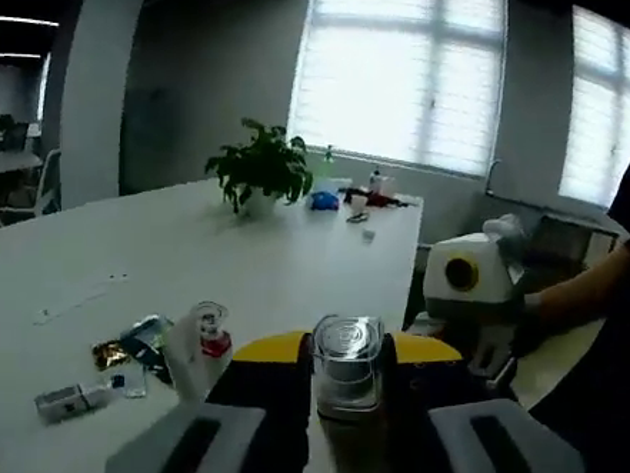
Which one's nearer, the spot at pixel (230, 205) or the spot at pixel (347, 0)?
=> That's the spot at pixel (230, 205).
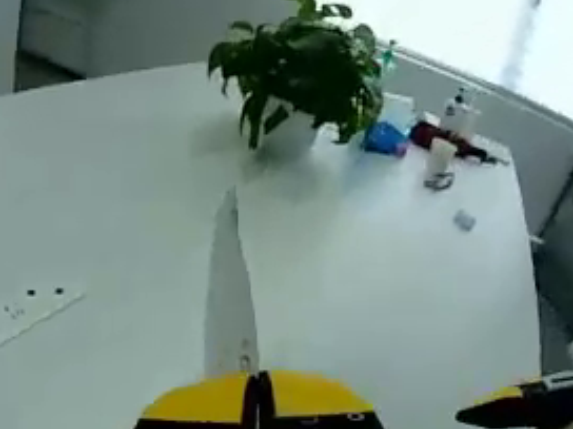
Which one's nearer, the spot at pixel (354, 17) or the spot at pixel (91, 66)?
=> That's the spot at pixel (354, 17).
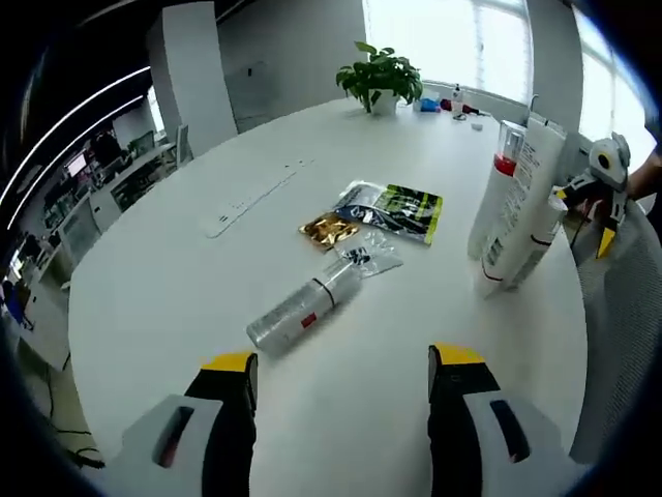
Which one's nearer, the spot at pixel (394, 165) or the spot at pixel (459, 100)?
=> That's the spot at pixel (394, 165).
